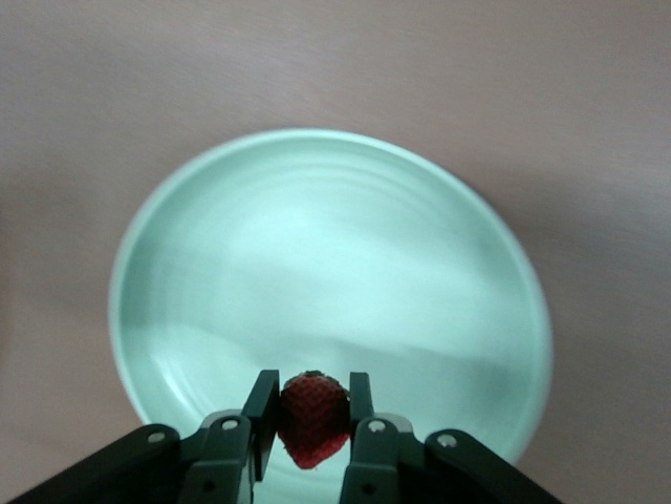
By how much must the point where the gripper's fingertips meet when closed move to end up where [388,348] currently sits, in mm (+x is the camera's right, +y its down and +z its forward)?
(35, -18, 34)

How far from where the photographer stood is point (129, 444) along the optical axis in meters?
0.106

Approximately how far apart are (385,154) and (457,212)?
0.125 feet

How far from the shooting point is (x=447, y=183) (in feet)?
0.508

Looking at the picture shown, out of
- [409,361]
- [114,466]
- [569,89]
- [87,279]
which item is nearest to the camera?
[114,466]

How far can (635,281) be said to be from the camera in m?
0.177

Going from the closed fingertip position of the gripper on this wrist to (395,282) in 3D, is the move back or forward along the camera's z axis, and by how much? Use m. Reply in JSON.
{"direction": "forward", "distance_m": 0.026}

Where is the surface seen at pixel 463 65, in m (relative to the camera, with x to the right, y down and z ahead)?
(0.052, -0.079, 0.167)

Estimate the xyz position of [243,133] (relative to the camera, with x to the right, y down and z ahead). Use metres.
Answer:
(-0.044, -0.057, 0.189)

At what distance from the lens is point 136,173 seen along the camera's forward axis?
0.663ft

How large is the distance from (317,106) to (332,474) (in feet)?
0.609

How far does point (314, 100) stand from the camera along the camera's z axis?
0.180 m

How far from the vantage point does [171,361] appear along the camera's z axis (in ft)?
0.697

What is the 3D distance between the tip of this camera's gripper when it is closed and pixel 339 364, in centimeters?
4.3

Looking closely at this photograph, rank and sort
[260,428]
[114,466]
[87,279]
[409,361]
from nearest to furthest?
[114,466], [260,428], [409,361], [87,279]

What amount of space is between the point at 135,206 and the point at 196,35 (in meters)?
0.088

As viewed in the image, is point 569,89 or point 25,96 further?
point 25,96

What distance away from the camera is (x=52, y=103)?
20.0 cm

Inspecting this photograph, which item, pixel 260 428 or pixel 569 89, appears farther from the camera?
pixel 569 89

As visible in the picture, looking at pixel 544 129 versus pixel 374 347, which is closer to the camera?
pixel 544 129

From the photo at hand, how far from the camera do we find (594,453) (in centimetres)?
20.0

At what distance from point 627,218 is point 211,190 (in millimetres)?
181

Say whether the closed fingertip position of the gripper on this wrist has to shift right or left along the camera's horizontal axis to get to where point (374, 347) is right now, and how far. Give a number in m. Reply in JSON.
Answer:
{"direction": "right", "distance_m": 0.028}

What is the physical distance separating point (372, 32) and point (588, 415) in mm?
203

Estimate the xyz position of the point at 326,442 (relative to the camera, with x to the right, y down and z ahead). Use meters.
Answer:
(-0.004, 0.067, 0.145)

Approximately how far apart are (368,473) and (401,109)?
0.142m

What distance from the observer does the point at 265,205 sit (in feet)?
0.621
